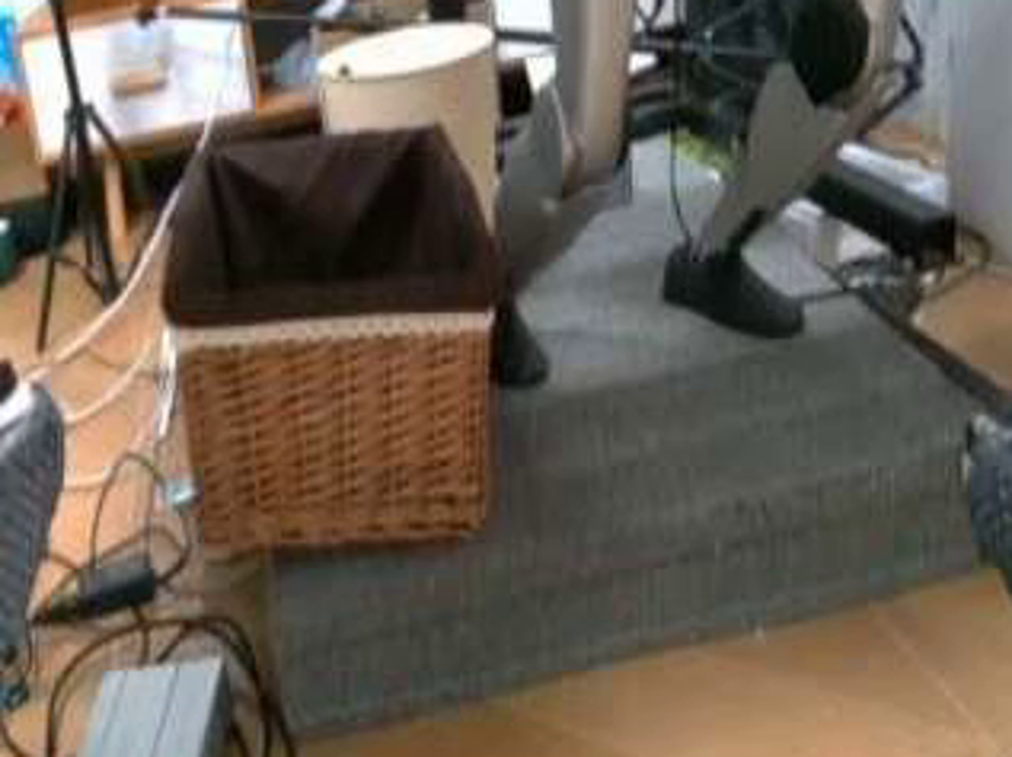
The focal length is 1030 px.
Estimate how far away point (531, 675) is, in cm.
104.6
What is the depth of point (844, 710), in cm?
96.1
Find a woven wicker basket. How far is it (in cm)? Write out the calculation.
Pixel: (333, 429)
Edge pixels: (190, 437), (487, 425)
Span in pixels = sqrt((487 - 190)^2 + (437 - 425)^2) = 297 px
Real span ≈ 29.0 cm
Depth = focal length * real span / span in pixels = 1030 * 29.0 / 297 = 100.6 cm
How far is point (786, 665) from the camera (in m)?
1.020
